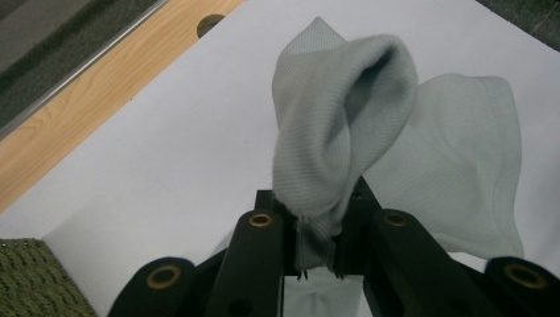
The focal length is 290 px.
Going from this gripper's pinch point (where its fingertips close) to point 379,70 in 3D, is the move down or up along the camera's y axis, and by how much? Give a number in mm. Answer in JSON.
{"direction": "up", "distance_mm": 32}

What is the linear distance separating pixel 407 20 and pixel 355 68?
1.166 feet

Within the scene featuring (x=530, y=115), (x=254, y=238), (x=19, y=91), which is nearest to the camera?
(x=254, y=238)

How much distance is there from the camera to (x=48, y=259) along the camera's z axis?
299 mm

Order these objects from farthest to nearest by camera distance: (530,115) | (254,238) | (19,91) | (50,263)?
1. (19,91)
2. (530,115)
3. (50,263)
4. (254,238)

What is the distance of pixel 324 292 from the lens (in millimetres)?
275

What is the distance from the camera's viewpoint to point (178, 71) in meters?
0.36

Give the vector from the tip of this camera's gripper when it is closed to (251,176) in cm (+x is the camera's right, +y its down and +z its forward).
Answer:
(-4.2, 1.2, 21.0)

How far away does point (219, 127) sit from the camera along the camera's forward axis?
0.34 meters

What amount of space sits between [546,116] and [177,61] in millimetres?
440

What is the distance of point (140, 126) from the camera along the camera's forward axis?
345 mm

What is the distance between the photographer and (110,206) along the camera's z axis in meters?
0.32

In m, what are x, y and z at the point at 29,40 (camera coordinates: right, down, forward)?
(-0.985, -0.466, 1.120)

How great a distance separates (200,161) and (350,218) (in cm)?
27.5

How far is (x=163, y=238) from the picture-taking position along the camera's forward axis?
311 millimetres

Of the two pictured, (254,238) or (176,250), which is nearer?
(254,238)

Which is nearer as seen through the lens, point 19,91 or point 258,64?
point 258,64

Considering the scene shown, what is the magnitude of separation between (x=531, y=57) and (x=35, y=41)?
4.994 feet

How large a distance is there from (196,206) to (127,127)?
5.21 inches

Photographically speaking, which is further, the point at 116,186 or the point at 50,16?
the point at 50,16

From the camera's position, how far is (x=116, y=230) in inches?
12.44

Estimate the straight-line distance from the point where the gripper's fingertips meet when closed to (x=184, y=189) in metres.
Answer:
0.24

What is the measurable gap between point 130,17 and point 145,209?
111.7 centimetres

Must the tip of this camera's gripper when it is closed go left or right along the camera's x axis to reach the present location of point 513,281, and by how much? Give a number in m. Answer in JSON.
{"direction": "right", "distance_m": 0.036}

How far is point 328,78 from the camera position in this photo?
75 mm

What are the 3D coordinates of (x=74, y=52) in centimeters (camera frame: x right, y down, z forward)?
(-79.8, -41.4, 110.3)

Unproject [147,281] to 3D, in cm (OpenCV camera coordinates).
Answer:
(-2.6, 2.4, 5.6)
